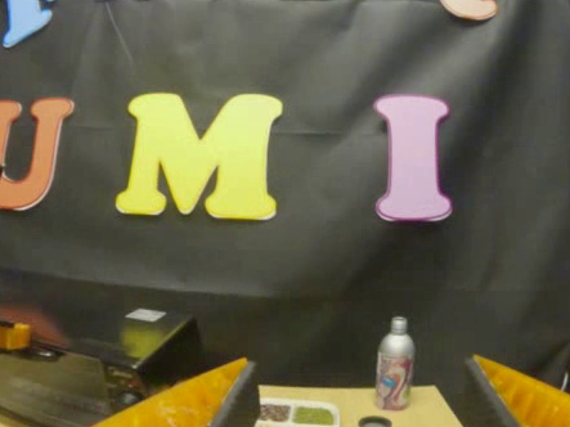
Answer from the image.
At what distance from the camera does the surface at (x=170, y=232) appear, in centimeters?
88.6 cm
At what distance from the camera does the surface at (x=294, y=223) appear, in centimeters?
86.5 cm
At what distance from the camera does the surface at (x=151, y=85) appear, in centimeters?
89.9 cm
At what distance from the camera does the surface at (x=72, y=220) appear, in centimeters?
89.2 cm
